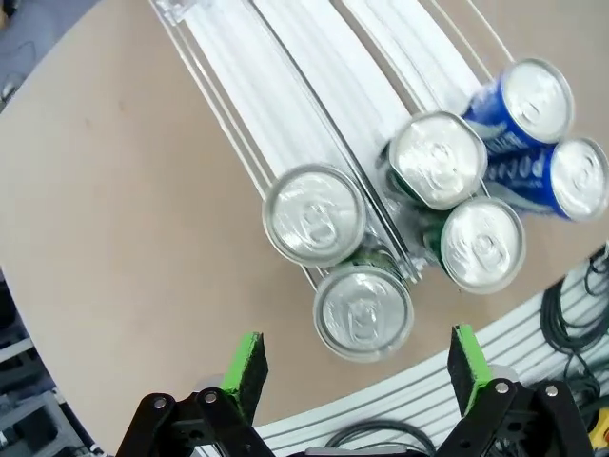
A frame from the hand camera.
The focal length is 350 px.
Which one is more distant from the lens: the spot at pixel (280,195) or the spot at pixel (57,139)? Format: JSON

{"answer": "spot at pixel (57,139)"}

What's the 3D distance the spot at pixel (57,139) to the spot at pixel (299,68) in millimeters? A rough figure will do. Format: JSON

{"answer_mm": 336}

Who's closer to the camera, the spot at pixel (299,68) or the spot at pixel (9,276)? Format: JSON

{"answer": "spot at pixel (299,68)"}

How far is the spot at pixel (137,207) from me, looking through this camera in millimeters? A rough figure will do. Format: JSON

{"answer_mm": 357}

